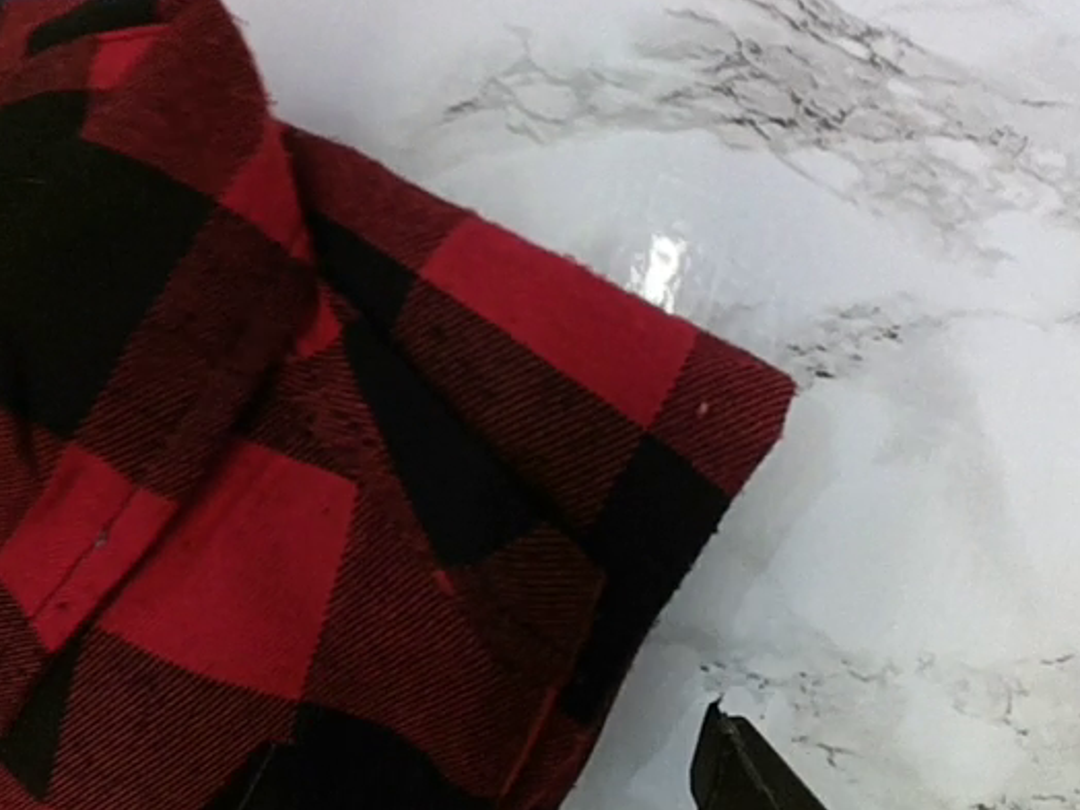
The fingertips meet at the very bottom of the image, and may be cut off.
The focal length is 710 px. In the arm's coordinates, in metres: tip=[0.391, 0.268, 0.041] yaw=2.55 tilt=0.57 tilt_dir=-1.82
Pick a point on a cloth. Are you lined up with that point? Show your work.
Cloth: at (254, 473)
Going straight down, the gripper lands at: (488, 771)
Gap right in the picture ≈ -0.036 m
Gap up in the picture ≈ 0.045 m
Picture right, in the arm's axes = (cos(yaw), sin(yaw)) = (cos(2.55), sin(2.55)) = (-0.830, 0.558)
Picture up, in the arm's axes = (-sin(yaw), cos(yaw)) = (-0.558, -0.830)
Move = gap right × picture right + gap up × picture up = -0.036 × (-0.830, 0.558) + 0.045 × (-0.558, -0.830) = (0.005, -0.057) m
New position = tip + move = (0.391, 0.268) + (0.005, -0.057) = (0.396, 0.211) m
Length of the move = √(0.005² + (-0.057)²) = 0.057 m
Lined up (within 0.02 m)? 0.057 ≥ 0.02, so no
